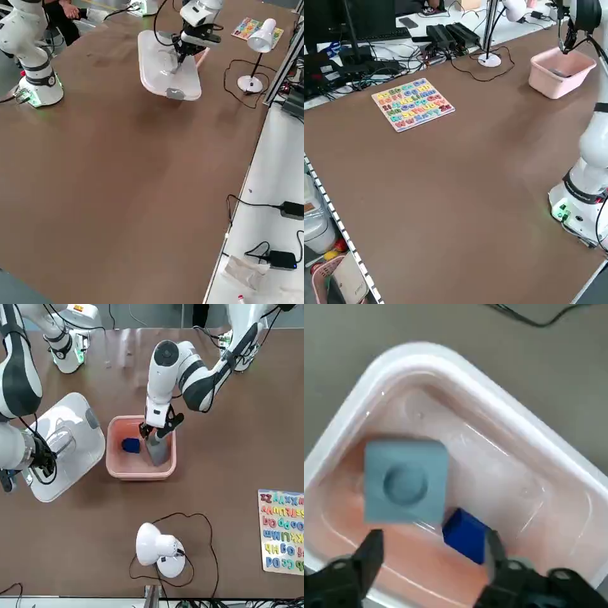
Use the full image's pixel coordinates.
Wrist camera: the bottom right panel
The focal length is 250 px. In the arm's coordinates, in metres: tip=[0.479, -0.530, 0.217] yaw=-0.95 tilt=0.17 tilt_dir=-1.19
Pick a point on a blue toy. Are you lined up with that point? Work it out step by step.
Blue toy: pixel (466, 535)
Going straight down, the gripper lands at: (423, 478)
Error right in the image: about 0.062 m
Error up in the image: about -0.094 m
Image right, in the arm's axes = (cos(yaw), sin(yaw)) = (cos(-0.95), sin(-0.95)) = (0.582, -0.813)
Image up, in the arm's axes = (-sin(yaw), cos(yaw)) = (0.813, 0.582)
Move = error right * image right + error up * image up = 0.062 * (0.582, -0.813) + (-0.094) * (0.813, 0.582) = (-0.040, -0.105) m
Target = tip + move = (0.479, -0.530) + (-0.040, -0.105) = (0.439, -0.635) m
Distance to move = sqrt((-0.040)^2 + (-0.105)^2) = 0.112 m
Lined up (within 0.02 m)? 0.112 >= 0.02, so no
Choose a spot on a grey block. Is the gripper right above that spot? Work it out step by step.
Grey block: pixel (406, 482)
Going straight down, the gripper lands at: (423, 478)
Error right in the image: about -0.022 m
Error up in the image: about -0.004 m
Image right, in the arm's axes = (cos(yaw), sin(yaw)) = (cos(-0.95), sin(-0.95)) = (0.582, -0.813)
Image up, in the arm's axes = (-sin(yaw), cos(yaw)) = (0.813, 0.582)
Move = error right * image right + error up * image up = -0.022 * (0.582, -0.813) + (-0.004) * (0.813, 0.582) = (-0.016, 0.016) m
Target = tip + move = (0.479, -0.530) + (-0.016, 0.016) = (0.463, -0.514) m
Distance to move = sqrt((-0.016)^2 + 0.016^2) = 0.023 m
Lined up (within 0.02 m)? 0.023 >= 0.02, so no
